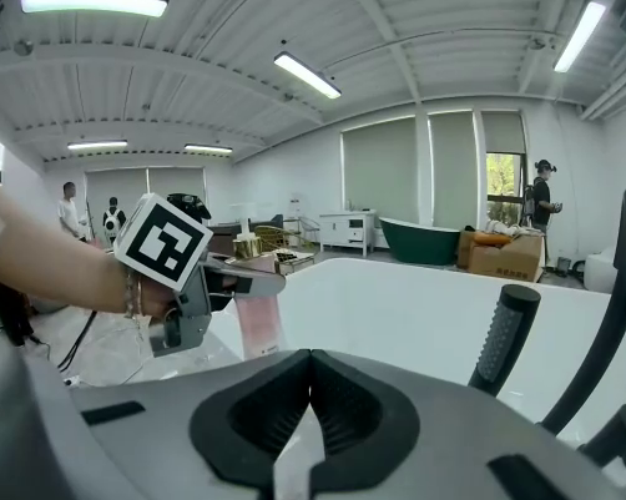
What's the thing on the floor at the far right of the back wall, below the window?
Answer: A cardboard box with stuff piled on top.
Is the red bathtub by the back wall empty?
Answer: The tub is dark green, not red; can't see inside it.
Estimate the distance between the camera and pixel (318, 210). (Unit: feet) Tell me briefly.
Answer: About 13.9 ft from the camera.
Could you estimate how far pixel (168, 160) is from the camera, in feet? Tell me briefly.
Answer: About 14.0 ft.
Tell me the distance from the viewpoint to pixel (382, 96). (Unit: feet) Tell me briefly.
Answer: 8.8 ft, roughly.
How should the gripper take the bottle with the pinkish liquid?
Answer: Grip it gently around the body and keep it upright, staying clear of the pump.
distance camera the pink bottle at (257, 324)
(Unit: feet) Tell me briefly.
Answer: Close to 0.8 ft.
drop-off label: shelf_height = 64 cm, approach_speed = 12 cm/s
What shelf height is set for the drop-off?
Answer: 64 cm
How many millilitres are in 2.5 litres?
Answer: 2500 mL
